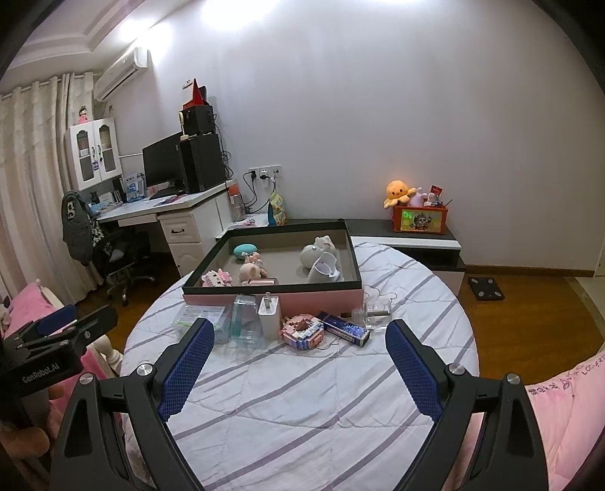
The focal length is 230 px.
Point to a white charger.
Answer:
(269, 316)

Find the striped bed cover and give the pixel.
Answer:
(303, 397)

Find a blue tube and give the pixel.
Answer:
(346, 328)

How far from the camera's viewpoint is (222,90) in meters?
1.269

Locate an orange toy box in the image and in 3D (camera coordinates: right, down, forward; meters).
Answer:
[420,221], at (0.696, -0.216, 1.185)

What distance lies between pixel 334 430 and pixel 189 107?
162.5 centimetres

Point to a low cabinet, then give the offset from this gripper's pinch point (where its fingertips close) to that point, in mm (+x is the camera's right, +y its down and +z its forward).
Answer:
(416, 242), offset (631, -128, 1000)

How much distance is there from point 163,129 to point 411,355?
7.145 feet

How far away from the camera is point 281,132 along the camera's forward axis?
1347mm

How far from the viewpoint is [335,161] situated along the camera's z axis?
4.466 feet

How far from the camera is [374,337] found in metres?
0.281

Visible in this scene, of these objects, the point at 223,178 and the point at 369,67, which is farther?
the point at 223,178

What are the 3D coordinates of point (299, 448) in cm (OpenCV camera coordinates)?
(0.2, 17.7, 16.6)

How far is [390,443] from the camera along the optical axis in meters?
0.155

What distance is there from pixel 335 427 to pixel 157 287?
1986mm

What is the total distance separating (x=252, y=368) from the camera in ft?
0.853

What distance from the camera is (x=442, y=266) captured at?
1089 millimetres

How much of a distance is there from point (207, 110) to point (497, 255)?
2306 millimetres

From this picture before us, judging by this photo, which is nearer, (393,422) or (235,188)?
(393,422)

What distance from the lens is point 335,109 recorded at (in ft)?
3.916

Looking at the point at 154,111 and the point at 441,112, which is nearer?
the point at 441,112

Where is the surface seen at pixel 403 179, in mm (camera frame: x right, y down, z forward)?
(662, -500, 1293)
